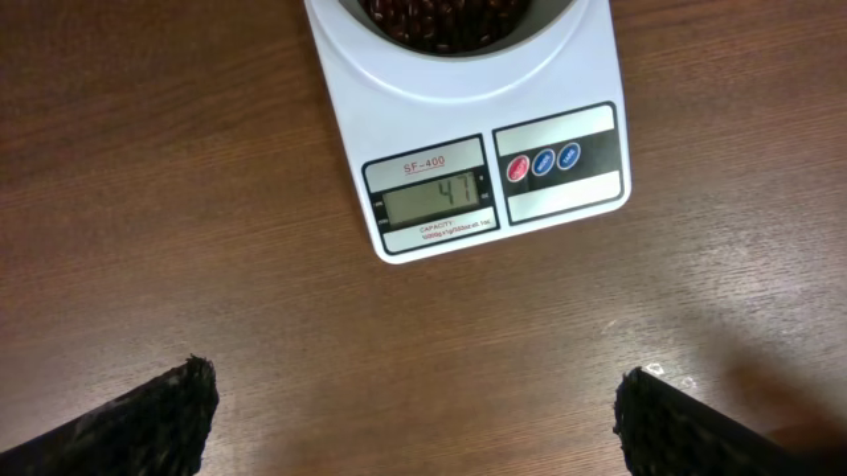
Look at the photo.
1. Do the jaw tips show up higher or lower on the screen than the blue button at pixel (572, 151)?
lower
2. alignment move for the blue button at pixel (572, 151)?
8.3 cm to the right, 1.1 cm up
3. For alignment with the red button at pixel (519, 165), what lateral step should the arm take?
5.3 cm to the right
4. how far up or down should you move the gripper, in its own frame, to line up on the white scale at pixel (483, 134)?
2.0 cm up
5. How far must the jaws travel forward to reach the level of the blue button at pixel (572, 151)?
16.5 cm
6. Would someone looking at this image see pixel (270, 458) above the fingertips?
no
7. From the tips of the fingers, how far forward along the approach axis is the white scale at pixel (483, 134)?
16.4 cm
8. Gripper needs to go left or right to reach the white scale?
right
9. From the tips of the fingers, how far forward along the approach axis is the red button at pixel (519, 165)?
16.2 cm
